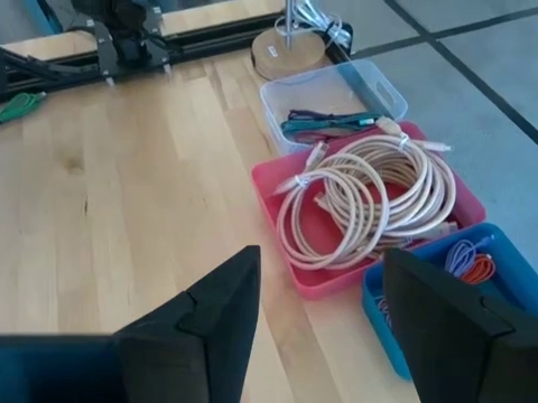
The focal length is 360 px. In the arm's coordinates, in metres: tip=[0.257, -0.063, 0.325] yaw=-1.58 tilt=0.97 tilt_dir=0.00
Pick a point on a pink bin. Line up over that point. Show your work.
Pink bin: at (278, 168)
Where the gripper would land: (303, 399)
Offset right in the image ≈ -0.033 m
Offset up in the image ≈ 0.272 m
Image right, in the arm's axes = (cos(yaw), sin(yaw)) = (cos(-1.58), sin(-1.58)) = (-0.009, -1.000)
Image up, in the arm's axes = (-sin(yaw), cos(yaw)) = (1.000, -0.009)
Move = offset right × image right + offset up × image up = -0.033 × (-0.009, -1.000) + 0.272 × (1.000, -0.009) = (0.272, 0.031) m
Goal = tip + move = (0.257, -0.063) + (0.272, 0.031) = (0.529, -0.032) m
Distance to move = √(0.272² + 0.031²) = 0.274 m
Already lined up (within 0.02 m)? 0.274 ≥ 0.02, so no
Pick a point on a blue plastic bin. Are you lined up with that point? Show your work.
Blue plastic bin: at (515, 284)
Where the gripper would land: (303, 399)
Offset right in the image ≈ 0.252 m
Offset up in the image ≈ 0.117 m
Image right, in the arm's axes = (cos(yaw), sin(yaw)) = (cos(-1.58), sin(-1.58)) = (-0.009, -1.000)
Image up, in the arm's axes = (-sin(yaw), cos(yaw)) = (1.000, -0.009)
Move = offset right × image right + offset up × image up = 0.252 × (-0.009, -1.000) + 0.117 × (1.000, -0.009) = (0.115, -0.253) m
Goal = tip + move = (0.257, -0.063) + (0.115, -0.253) = (0.372, -0.316) m
Distance to move = √(0.115² + (-0.253)²) = 0.278 m
Lined up (within 0.02 m)? 0.278 ≥ 0.02, so no
